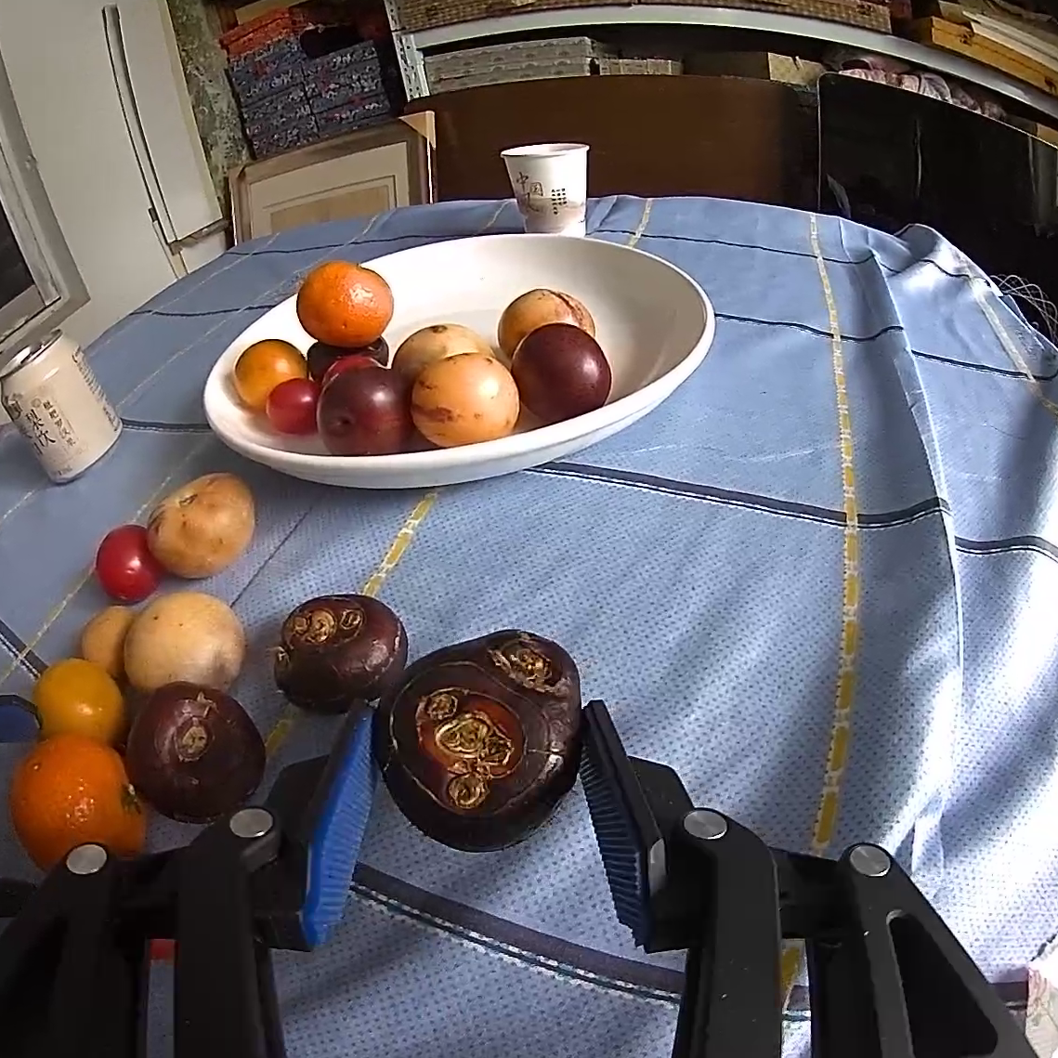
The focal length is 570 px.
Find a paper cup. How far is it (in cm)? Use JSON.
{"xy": [547, 175], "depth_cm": 37.7}
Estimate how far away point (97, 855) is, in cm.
6.3
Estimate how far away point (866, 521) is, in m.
0.177
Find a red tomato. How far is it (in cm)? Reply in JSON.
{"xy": [129, 572], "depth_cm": 19.9}
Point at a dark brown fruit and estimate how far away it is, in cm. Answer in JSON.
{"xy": [475, 736], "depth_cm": 10.7}
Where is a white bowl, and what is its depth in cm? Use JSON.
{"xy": [655, 317], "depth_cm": 27.2}
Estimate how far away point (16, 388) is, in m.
0.248
